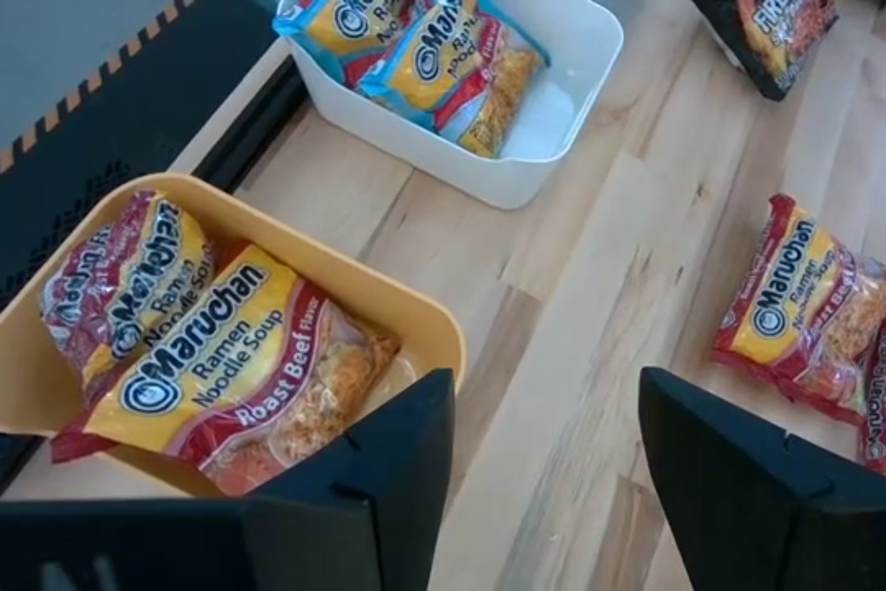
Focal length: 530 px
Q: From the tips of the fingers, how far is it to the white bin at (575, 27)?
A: About 35.5 centimetres from the white bin at (575, 27).
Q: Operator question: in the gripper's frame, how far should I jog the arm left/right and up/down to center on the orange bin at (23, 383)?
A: It's 23.7 centimetres left and 6.8 centimetres down in the gripper's frame.
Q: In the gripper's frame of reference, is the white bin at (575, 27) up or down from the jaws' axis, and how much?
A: The up/down move of the end effector in its own frame that lines it up with the white bin at (575, 27) is 11.1 centimetres up.
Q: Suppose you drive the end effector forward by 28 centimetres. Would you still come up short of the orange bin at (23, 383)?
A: no
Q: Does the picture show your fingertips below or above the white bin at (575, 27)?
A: In the picture, the fingertips are below the white bin at (575, 27).
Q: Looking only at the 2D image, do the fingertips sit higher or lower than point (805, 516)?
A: The fingertips are higher in the 2D image.
